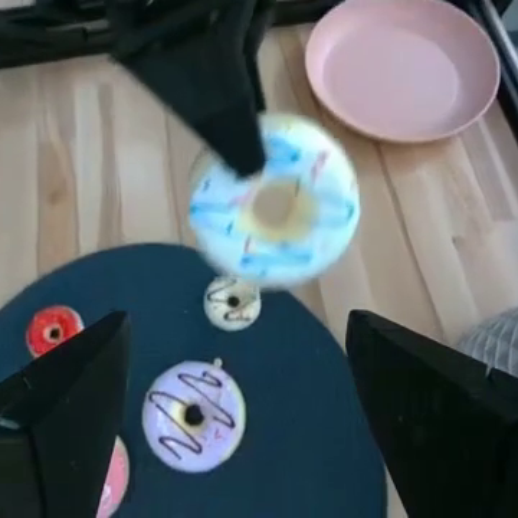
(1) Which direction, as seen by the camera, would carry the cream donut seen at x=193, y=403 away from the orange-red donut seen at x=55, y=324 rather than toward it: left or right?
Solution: Right.
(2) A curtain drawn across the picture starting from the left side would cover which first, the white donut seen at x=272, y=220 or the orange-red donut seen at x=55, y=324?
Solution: The orange-red donut.
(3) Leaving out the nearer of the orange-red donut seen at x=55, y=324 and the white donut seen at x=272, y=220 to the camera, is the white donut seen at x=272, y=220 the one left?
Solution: No.
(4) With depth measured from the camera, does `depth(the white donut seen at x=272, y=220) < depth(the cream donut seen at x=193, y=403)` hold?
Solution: Yes.
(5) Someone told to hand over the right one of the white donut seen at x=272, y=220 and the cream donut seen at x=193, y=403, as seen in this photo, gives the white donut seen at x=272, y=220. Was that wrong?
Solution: No.
